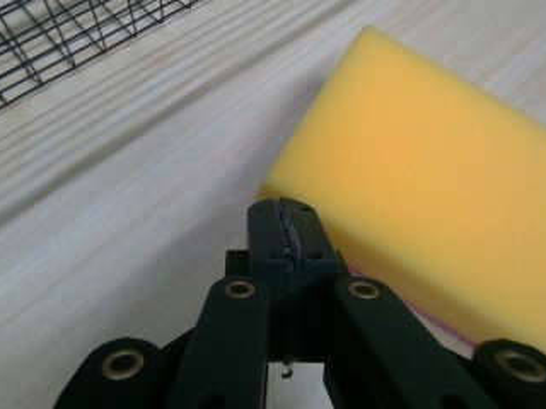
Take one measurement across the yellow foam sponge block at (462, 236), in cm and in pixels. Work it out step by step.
Real size ≈ 7.5 cm
Opposite edges: (422, 307), (530, 119)
Apparent size = √((530 − 422)² + (307 − 119)²) = 217 px
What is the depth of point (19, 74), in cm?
13.9
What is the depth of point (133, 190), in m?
0.131
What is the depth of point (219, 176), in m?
0.136
